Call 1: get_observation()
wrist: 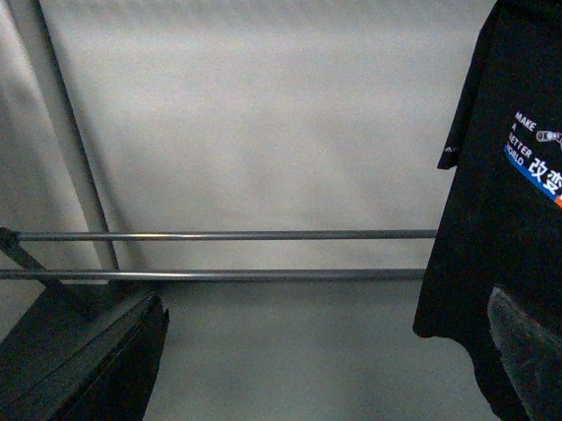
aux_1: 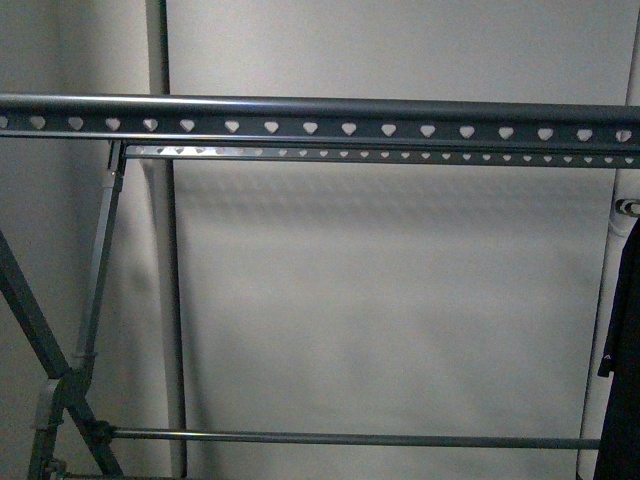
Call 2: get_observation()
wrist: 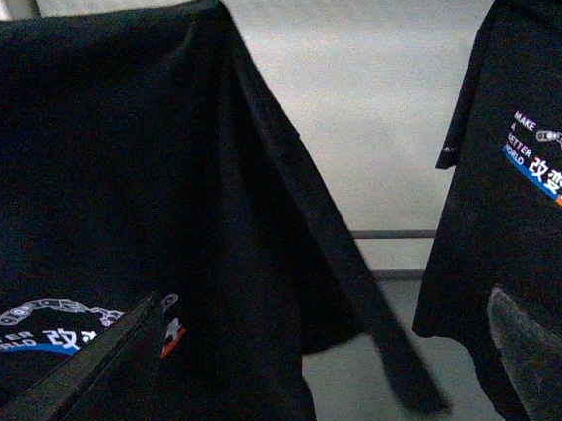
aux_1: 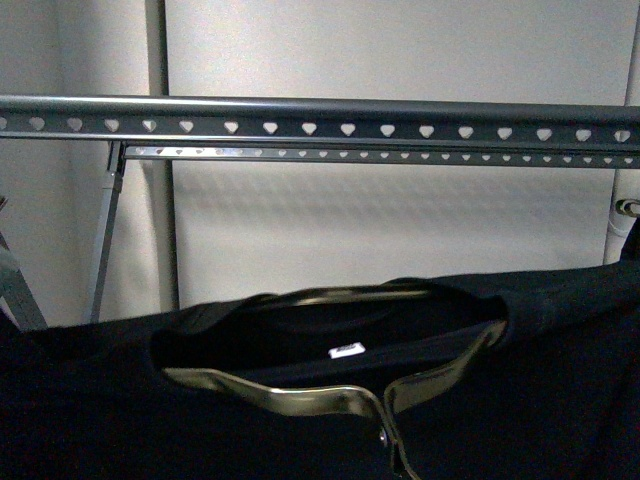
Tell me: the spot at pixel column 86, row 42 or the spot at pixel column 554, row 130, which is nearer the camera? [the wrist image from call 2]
The spot at pixel column 86, row 42 is nearer.
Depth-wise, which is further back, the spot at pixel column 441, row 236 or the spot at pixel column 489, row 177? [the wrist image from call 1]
Looks like the spot at pixel column 441, row 236.
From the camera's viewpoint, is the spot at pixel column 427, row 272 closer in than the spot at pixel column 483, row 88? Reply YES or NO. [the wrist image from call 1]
NO
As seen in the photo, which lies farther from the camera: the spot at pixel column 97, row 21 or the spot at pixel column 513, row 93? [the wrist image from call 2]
Probably the spot at pixel column 513, row 93.
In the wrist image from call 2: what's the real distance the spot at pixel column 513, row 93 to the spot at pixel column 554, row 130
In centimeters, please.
That's roughly 10 centimeters.
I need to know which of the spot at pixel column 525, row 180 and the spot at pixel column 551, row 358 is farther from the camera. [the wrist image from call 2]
Farther: the spot at pixel column 525, row 180
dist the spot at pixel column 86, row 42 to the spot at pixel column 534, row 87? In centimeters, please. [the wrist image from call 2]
My estimate is 60 centimeters.
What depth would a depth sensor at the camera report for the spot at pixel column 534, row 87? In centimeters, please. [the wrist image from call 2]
55 centimeters, roughly.
